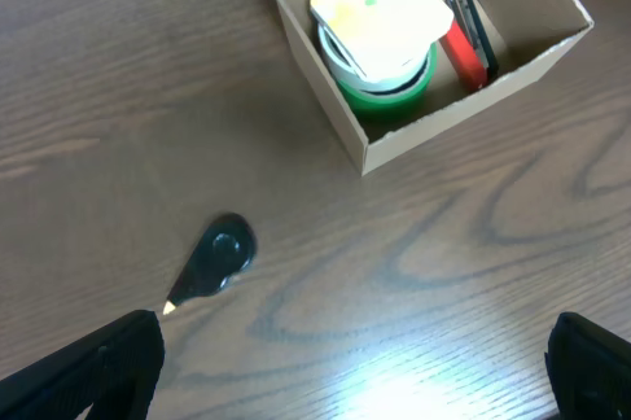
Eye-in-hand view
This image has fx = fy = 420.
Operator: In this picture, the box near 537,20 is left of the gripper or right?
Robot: Right
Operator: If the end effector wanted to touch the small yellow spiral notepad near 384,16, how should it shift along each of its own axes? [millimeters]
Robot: 24 mm to the right, 50 mm up, 258 mm forward
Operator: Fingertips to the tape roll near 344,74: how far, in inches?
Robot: 10 in
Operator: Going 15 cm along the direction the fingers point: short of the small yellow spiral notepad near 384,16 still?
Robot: Yes
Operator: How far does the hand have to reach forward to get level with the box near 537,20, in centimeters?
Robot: 30 cm
